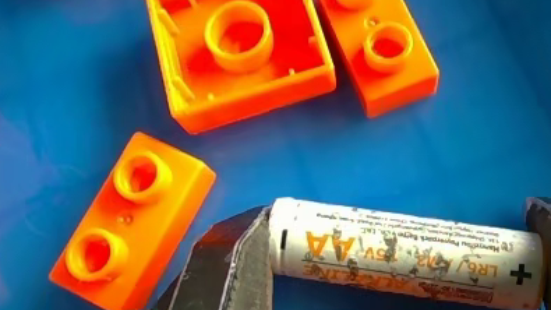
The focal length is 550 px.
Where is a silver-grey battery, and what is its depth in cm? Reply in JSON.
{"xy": [403, 257], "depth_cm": 9.4}
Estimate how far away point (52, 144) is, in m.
0.120
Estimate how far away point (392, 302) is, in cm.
10.6
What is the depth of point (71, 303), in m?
0.108
